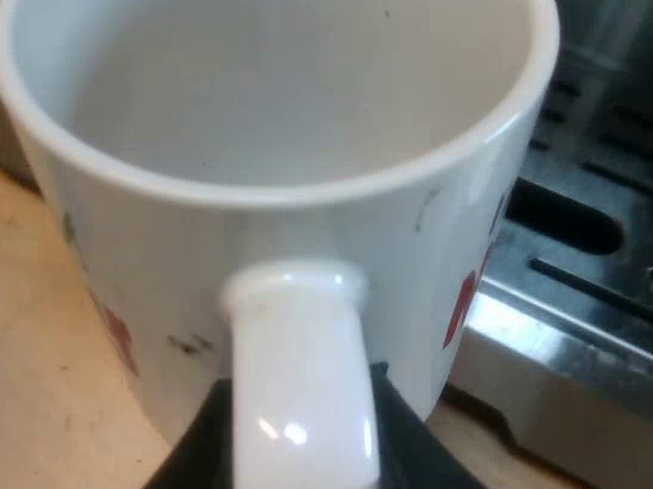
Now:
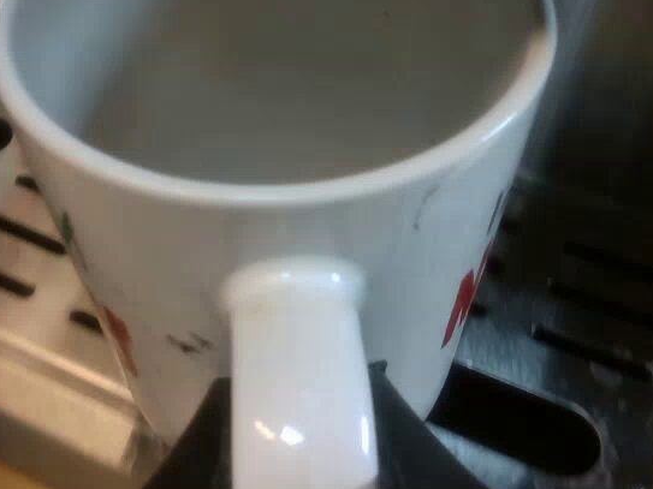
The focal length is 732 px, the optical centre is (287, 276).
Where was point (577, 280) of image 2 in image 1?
[625, 141]
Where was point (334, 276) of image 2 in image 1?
moved
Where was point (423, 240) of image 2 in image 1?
moved
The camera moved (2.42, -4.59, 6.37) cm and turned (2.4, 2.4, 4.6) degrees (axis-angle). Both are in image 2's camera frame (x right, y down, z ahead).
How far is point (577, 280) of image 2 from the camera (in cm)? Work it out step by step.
Same point in image 1: (625, 141)
Lens distortion: small
Corrected for the turn = (625, 141) rotated by (-2.4, -2.4, -4.6) degrees = (576, 150)
Shift in y = 150 − 280 = -130 px
Pixels from centre = 150 − 276 = -126 px
Depth = (focal length × move down − pixels from centre × move ahead) / shift = (732 × (-4.59) − (-126) × 6.37) / (-130) = (-3359.88 − (-802.62)) / (-130) = -2557.26 / (-130) = 19.7 cm
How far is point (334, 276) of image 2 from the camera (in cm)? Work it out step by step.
Same point in image 1: it moved, so can't triangulate
Depth ≈ 9.8 cm
